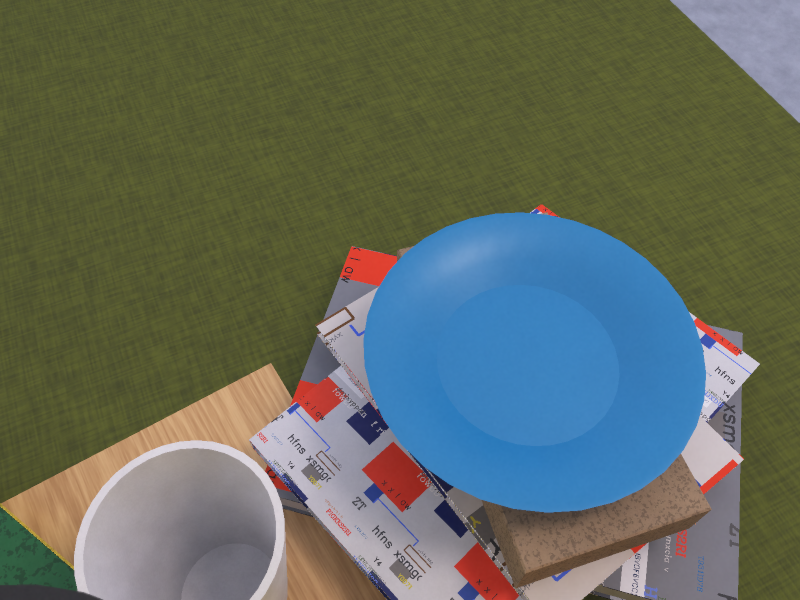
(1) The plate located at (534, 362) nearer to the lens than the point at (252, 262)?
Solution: yes
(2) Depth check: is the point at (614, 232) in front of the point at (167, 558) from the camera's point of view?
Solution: no
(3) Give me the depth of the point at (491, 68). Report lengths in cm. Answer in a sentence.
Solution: The distance from the camera to the point at (491, 68) is 52.5 cm.
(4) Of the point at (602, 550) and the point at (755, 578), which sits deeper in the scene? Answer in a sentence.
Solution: Between the point at (602, 550) and the point at (755, 578), the more distant from the lens is the point at (755, 578).
